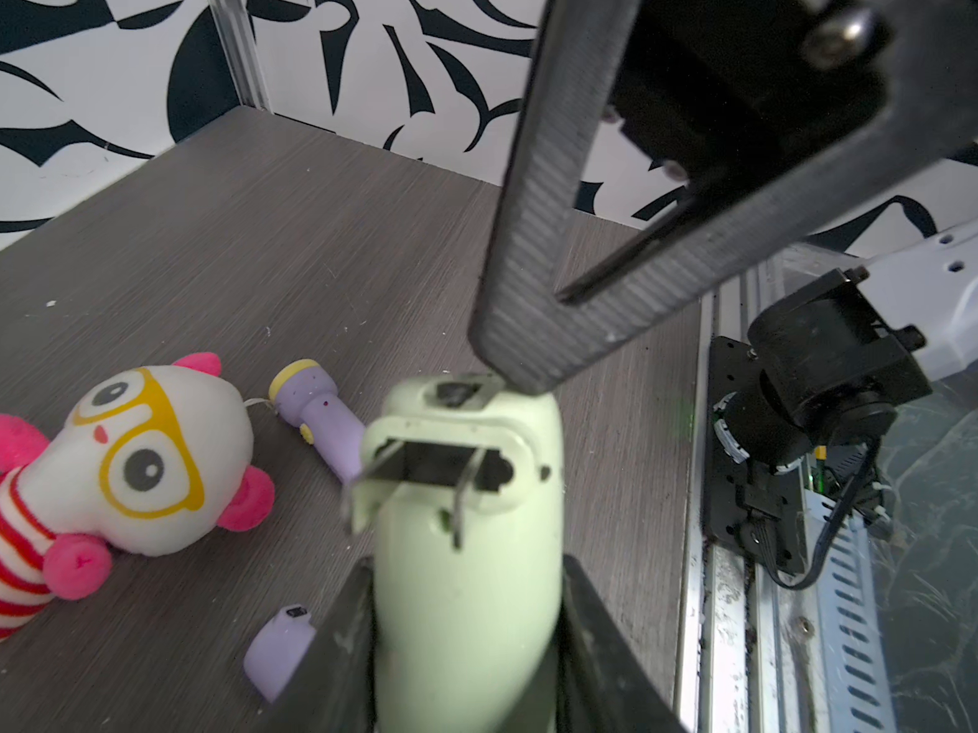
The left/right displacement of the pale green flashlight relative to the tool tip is 1 millimeter right.
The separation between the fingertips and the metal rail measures 303 millimeters.
